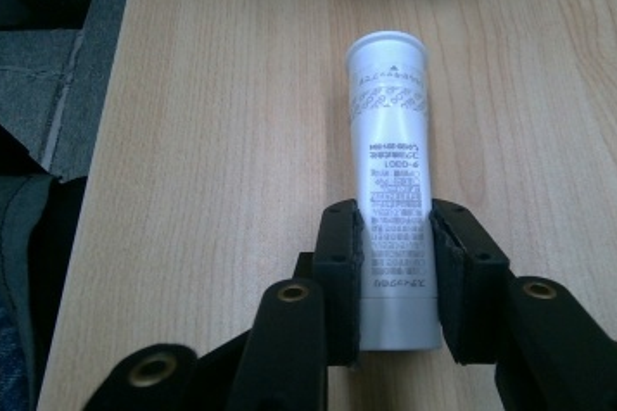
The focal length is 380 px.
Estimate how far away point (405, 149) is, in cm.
8.7
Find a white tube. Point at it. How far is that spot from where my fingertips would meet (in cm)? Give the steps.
Where the fingertips would meet: pixel (390, 225), depth: about 11.2 cm
White tube: pixel (388, 56), depth: about 10.7 cm
Forward = object depth - fingertip depth = 10.7 - 11.2 = -0.5 cm
Right of the fingertips: about -0.1 cm
Down from the fingertips: about -4.9 cm
Straight-line distance = sqrt(forward^2 + right^2 + down^2) = sqrt((-0.5)^2 + (-0.1)^2 + (-4.9)^2) = 4.9 cm
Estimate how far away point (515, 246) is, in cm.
11.2
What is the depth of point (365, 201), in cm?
8.5
